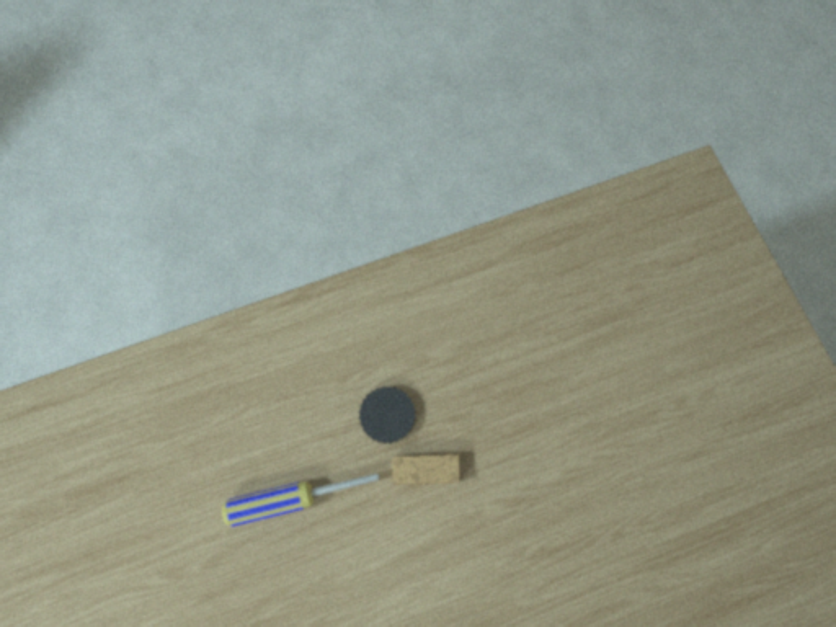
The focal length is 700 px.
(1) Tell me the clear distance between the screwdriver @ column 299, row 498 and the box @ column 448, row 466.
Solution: 12 mm
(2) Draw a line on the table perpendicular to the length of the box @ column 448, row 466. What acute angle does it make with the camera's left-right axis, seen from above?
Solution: 88 deg
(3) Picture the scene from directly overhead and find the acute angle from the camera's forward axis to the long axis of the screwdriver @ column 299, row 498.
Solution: 76 deg
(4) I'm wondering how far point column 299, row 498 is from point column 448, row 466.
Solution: 135 mm
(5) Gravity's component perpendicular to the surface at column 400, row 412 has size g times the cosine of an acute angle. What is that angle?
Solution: 0 deg
